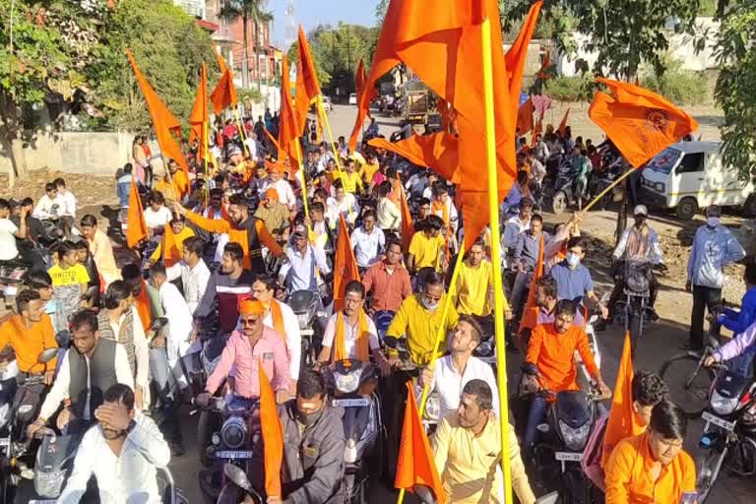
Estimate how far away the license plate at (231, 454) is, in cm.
458.6
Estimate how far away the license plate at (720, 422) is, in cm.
519.3
